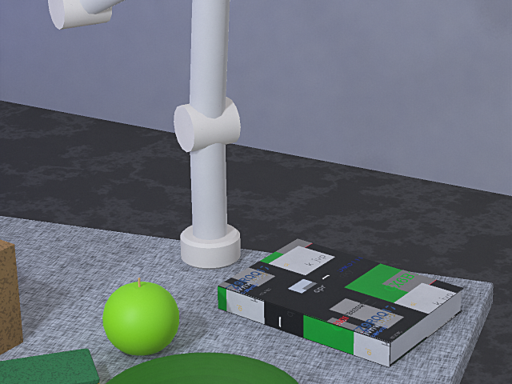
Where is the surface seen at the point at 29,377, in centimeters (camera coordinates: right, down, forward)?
(-22.9, 18.7, 137.0)

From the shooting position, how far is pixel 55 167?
14.285 ft

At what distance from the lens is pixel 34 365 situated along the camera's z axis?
4.567ft

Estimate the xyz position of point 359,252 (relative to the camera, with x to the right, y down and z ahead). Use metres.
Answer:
(0.285, 0.166, 3.734)

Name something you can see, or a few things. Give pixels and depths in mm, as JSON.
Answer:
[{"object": "book", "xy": [342, 301], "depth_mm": 1525}]

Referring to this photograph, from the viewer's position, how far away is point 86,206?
13.302 ft

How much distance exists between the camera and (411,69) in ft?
13.481

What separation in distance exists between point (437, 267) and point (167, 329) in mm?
2266

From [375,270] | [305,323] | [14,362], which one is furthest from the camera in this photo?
[375,270]

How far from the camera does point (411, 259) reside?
368.7 centimetres

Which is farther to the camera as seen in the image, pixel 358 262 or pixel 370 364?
pixel 358 262

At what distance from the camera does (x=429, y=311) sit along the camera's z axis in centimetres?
149.9

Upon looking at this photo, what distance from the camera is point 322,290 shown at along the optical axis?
1.552m

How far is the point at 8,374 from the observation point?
1.375 meters

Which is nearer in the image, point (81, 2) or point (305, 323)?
point (305, 323)

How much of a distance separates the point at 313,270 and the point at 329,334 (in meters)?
0.133

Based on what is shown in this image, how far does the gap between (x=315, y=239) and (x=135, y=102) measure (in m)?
1.131

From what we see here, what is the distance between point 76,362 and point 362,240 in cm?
245.8
